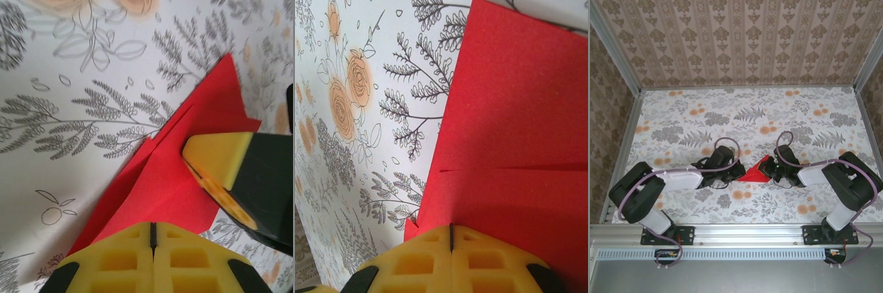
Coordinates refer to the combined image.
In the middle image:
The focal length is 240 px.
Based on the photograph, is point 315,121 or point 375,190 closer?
point 375,190

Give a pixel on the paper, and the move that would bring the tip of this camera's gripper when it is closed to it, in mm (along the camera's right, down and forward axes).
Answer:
(538, 116), offset (18, -42, -39)

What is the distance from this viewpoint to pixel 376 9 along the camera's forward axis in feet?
0.32

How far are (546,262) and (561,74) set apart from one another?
1.92 inches

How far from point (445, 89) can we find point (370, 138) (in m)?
0.07

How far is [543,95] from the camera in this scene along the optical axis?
53mm

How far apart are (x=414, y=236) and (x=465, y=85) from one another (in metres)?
0.08

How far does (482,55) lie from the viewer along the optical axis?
0.06m

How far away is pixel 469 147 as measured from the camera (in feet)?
0.25

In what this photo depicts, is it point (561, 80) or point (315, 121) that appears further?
point (315, 121)

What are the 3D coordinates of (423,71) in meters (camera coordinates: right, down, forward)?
(-0.007, -0.027, 0.085)

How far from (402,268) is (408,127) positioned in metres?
0.05

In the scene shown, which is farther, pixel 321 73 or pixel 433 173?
pixel 321 73

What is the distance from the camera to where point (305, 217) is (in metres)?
0.47

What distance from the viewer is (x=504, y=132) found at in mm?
63

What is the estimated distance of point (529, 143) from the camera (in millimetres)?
58

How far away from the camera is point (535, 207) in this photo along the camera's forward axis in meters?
0.06

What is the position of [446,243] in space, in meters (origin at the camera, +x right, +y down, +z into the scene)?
(0.001, 0.030, 0.074)
